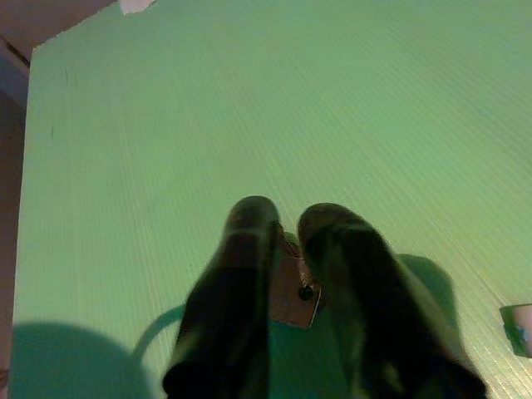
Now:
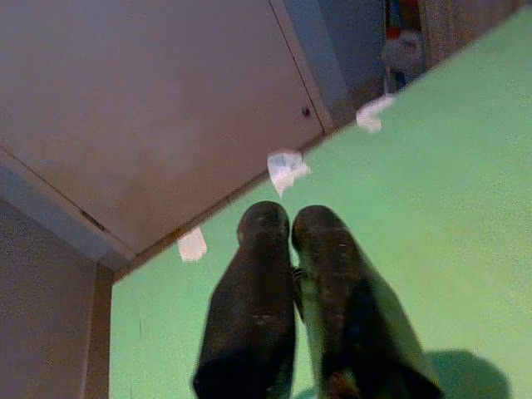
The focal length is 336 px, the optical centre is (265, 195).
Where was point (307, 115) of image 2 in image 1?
out of view
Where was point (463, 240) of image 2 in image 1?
out of view
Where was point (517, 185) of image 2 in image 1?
out of view
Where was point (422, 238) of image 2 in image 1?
out of view
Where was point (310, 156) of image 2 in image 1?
out of view
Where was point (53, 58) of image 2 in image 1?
out of view
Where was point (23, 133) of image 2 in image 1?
out of view
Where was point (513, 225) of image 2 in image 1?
out of view
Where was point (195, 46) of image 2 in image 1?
out of view
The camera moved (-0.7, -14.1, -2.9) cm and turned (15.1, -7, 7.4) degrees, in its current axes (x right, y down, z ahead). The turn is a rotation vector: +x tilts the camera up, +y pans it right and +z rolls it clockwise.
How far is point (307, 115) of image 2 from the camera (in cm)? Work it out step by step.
In image 1: out of view, so can't triangulate
Estimated depth: about 114.9 cm
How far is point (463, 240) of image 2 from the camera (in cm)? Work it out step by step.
In image 1: out of view, so can't triangulate
Estimated depth: about 24.6 cm
